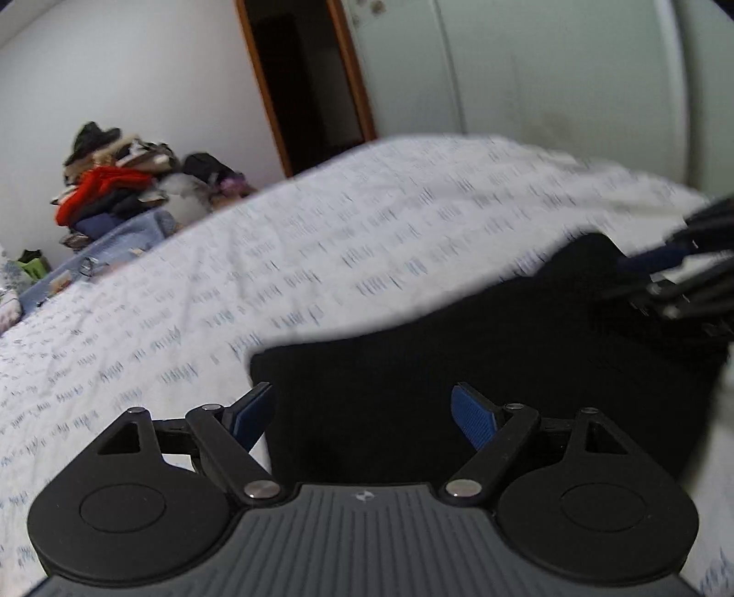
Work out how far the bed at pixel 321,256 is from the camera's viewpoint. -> around 38.3 cm
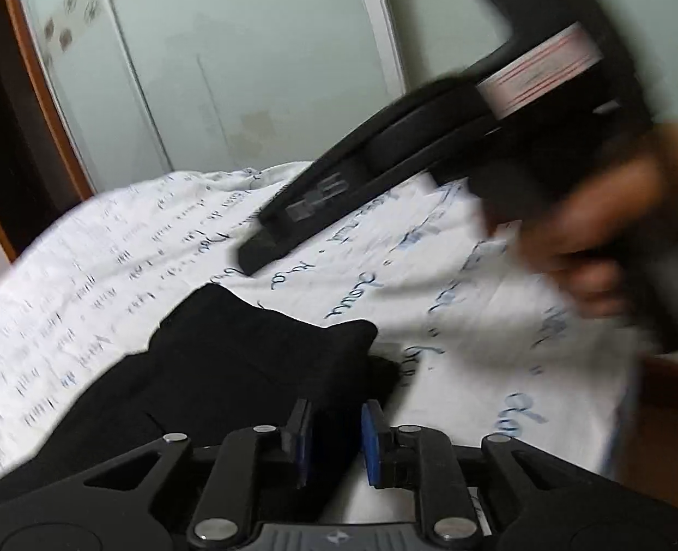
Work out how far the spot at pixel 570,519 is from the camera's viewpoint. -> around 5.4 cm
